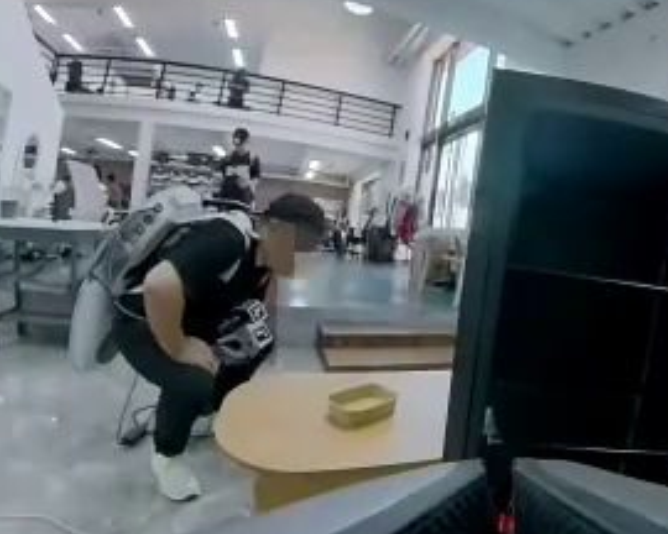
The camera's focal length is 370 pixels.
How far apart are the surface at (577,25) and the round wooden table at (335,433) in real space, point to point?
3619 mm
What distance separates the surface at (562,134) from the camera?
292 mm
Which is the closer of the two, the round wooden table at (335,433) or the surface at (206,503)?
the round wooden table at (335,433)
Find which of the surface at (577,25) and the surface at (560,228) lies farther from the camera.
the surface at (577,25)
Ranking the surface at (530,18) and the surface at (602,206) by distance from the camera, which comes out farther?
the surface at (530,18)
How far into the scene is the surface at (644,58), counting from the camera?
1983 mm
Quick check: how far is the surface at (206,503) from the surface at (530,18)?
3891 mm
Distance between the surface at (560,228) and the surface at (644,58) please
2923 mm
